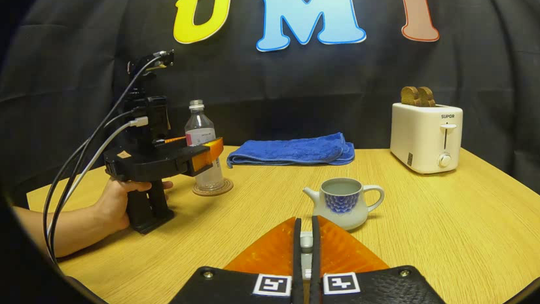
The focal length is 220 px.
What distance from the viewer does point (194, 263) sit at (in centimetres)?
21.4

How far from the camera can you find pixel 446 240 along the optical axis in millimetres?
170

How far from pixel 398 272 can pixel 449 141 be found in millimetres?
412

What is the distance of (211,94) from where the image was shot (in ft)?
2.287

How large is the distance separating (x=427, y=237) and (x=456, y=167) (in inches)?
10.82

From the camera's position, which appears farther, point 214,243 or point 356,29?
point 356,29

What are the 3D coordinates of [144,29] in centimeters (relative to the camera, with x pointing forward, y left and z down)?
(67.1, 62.3, -59.7)

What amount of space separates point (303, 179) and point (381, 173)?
17.9 cm

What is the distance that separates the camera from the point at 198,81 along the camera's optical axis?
69.4 cm

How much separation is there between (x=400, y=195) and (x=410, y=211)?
5.9 cm

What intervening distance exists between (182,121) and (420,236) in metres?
0.837

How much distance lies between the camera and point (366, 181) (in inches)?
15.71

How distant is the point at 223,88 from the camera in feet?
2.218

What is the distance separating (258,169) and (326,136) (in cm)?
25.1

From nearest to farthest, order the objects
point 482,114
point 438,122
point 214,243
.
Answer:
1. point 214,243
2. point 438,122
3. point 482,114

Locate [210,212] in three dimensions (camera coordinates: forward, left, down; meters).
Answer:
(0.336, 0.105, 0.119)

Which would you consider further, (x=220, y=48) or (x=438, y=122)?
(x=220, y=48)

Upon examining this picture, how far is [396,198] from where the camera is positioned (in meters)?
0.305

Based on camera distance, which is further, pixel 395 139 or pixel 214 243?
pixel 395 139

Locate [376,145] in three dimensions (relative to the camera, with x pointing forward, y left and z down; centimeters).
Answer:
(59.1, -33.2, -1.8)

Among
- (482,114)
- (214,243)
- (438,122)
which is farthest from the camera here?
(482,114)

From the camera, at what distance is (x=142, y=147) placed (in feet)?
0.956

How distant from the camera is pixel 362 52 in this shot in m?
0.507
